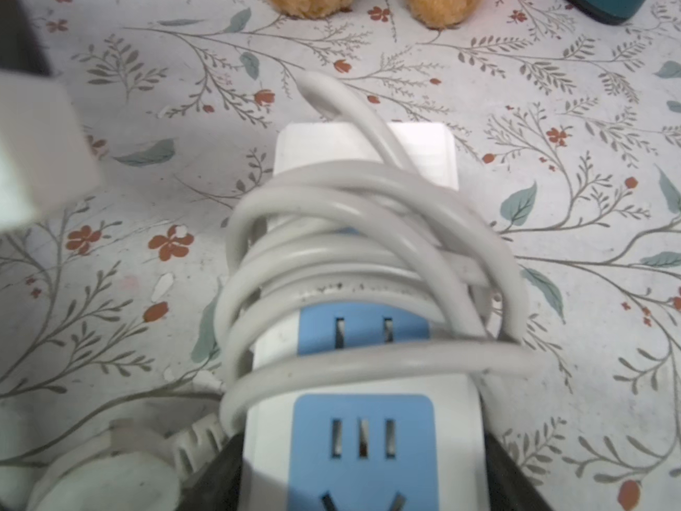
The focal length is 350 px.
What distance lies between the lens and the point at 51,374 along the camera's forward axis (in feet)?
0.445

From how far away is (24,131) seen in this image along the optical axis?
0.189 ft

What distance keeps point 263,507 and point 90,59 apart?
0.238 m

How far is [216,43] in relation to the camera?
22.3 centimetres

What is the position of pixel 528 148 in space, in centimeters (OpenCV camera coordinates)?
(11.2, -6.0, 20.2)

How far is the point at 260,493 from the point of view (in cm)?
7.4

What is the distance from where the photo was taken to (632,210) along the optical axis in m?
0.186

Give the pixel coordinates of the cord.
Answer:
[354, 255]

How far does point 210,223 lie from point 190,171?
3.1cm

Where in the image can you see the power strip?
(419, 153)

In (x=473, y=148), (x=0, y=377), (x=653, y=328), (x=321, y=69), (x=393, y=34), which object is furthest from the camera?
(x=393, y=34)

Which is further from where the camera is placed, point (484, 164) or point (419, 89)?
point (419, 89)

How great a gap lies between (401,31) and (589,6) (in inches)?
6.29

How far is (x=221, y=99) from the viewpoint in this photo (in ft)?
0.664

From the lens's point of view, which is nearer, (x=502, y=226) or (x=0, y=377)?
(x=0, y=377)

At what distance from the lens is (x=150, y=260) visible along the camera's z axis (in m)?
0.158

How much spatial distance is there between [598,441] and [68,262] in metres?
0.230

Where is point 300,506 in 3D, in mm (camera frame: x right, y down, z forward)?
(-8, 48, 72)

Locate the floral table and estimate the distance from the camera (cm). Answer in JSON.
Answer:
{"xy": [680, 222], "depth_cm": 18.4}

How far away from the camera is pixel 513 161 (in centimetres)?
19.7
